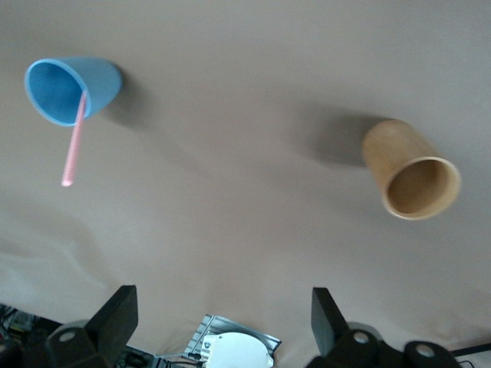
lateral correction for the tan cup	23.8 centimeters to the right
in-plane offset from the tool axis to the pale-pink chopstick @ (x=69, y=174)	18.6 centimeters to the left / 5.2 centimeters up
wrist image vertical delta from the tool axis to the tan cup	3.6 centimeters up
the tan cup distance from viewpoint	38.9 centimeters
jaw tips to the pale-pink chopstick forward along the tool axis	17.4 centimeters
